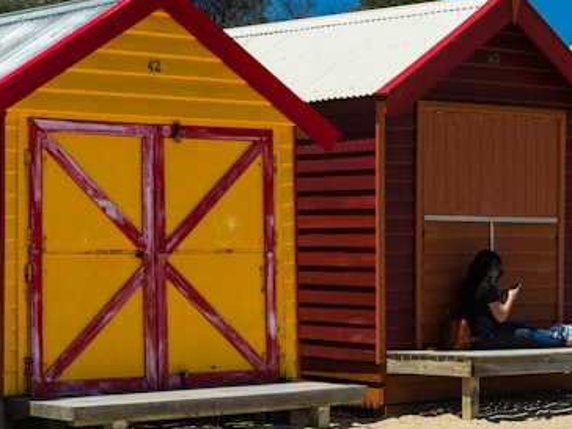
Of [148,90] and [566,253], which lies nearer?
[148,90]

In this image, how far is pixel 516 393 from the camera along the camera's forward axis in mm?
15271

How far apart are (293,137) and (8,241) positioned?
273 centimetres

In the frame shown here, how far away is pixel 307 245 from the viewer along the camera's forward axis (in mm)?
14669

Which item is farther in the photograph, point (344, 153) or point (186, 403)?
point (344, 153)

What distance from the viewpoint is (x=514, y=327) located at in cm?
1461

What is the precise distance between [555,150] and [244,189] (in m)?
3.47

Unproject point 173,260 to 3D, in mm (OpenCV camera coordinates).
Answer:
(-833, 338, 12900)

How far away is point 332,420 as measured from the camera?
544 inches

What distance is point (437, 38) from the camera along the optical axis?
14.5 m

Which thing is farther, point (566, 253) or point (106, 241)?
point (566, 253)

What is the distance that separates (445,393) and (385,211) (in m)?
1.75

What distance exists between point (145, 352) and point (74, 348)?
2.08 ft

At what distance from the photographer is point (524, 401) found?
15069mm

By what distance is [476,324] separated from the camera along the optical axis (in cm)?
1437

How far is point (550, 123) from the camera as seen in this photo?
15441 millimetres

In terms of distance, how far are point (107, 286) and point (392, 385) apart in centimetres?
288

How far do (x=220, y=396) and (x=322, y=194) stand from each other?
8.96 ft

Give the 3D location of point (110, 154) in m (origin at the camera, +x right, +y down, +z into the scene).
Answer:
(-1.26, -0.43, 12.52)

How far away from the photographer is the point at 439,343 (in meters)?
14.6

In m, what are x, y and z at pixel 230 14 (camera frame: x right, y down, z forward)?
(-1.68, -6.02, 52.31)
